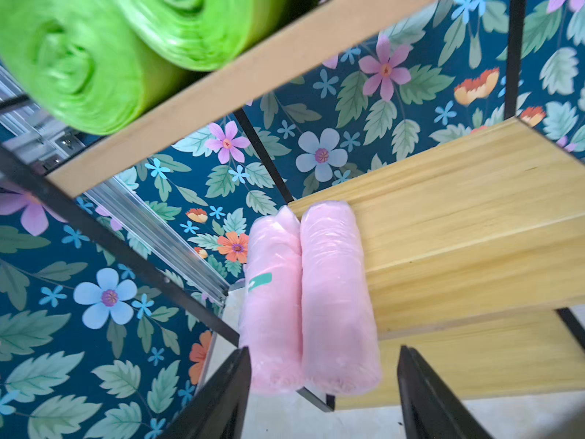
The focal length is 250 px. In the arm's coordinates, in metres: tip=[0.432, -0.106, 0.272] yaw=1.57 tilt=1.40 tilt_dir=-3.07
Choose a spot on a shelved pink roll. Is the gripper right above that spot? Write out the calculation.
Shelved pink roll: at (340, 342)
Where the gripper would land: (381, 427)
Error right in the image ~ -0.006 m
Error up in the image ~ 0.024 m
Image right, in the arm's axes = (cos(yaw), sin(yaw)) = (cos(1.57), sin(1.57)) = (0.001, 1.000)
Image up, in the arm's axes = (-sin(yaw), cos(yaw)) = (-1.000, 0.001)
Move = error right * image right + error up * image up = -0.006 * (0.001, 1.000) + 0.024 * (-1.000, 0.001) = (-0.024, -0.006) m
Target = tip + move = (0.432, -0.106) + (-0.024, -0.006) = (0.408, -0.112) m
Distance to move = sqrt((-0.024)**2 + (-0.006)**2) = 0.025 m
Lined up (within 0.02 m)? 0.025 >= 0.02, so no
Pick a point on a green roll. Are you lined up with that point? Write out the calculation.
Green roll: at (75, 55)
Where the gripper would land: (381, 427)
Error right in the image ~ -0.043 m
Error up in the image ~ 0.049 m
Image right, in the arm's axes = (cos(yaw), sin(yaw)) = (cos(1.57), sin(1.57)) = (0.001, 1.000)
Image up, in the arm's axes = (-sin(yaw), cos(yaw)) = (-1.000, 0.001)
Move = error right * image right + error up * image up = -0.043 * (0.001, 1.000) + 0.049 * (-1.000, 0.001) = (-0.049, -0.043) m
Target = tip + move = (0.432, -0.106) + (-0.049, -0.043) = (0.383, -0.149) m
Distance to move = sqrt((-0.049)**2 + (-0.043)**2) = 0.065 m
Lined up (within 0.02 m)? 0.065 >= 0.02, so no
